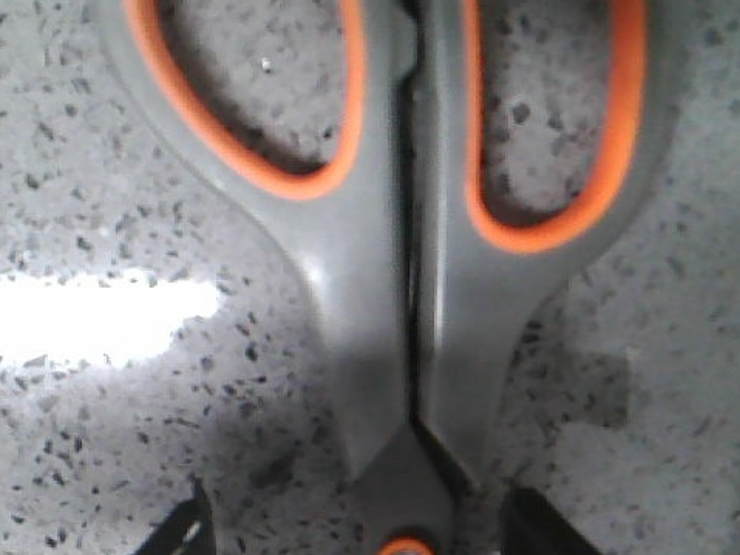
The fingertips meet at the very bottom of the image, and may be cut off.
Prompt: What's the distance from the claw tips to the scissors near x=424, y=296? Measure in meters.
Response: Around 0.041 meters, I'd say.

